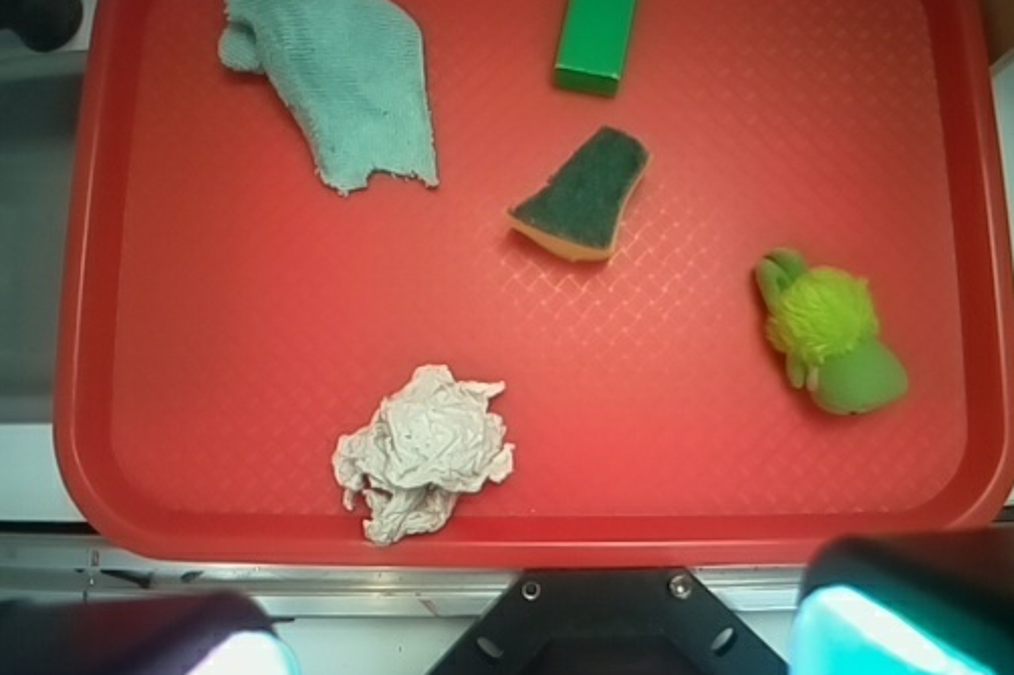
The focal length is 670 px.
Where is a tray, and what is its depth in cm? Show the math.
Position in the image: (244, 478)
Endpoints: (69, 229), (1006, 229)
Apparent size = 1006 - 69 = 937 px
Real size ≈ 41.4 cm
Distance = focal length · real size / apparent size = 670 · 41.4 / 937 = 29.6 cm
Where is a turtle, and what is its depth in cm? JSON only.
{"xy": [829, 333], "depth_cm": 26.1}
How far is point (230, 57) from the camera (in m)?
0.287
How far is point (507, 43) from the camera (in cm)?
30.1
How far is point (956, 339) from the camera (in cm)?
29.4
